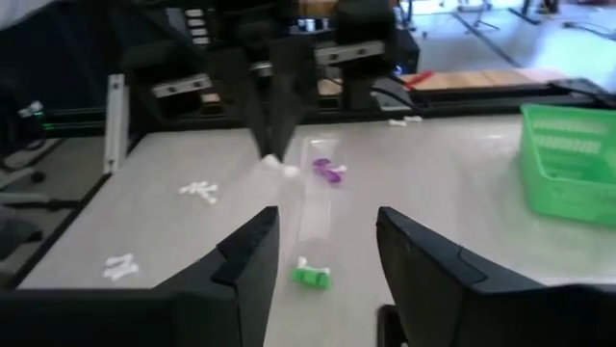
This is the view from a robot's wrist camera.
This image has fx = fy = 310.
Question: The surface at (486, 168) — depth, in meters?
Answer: 0.392 meters

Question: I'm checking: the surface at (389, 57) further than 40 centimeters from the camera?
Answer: No

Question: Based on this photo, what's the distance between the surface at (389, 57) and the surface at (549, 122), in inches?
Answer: 11.5 inches

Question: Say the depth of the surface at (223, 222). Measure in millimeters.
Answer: 356 millimeters

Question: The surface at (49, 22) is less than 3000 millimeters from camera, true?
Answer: Yes

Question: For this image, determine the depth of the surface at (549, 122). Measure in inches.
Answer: 15.2 inches

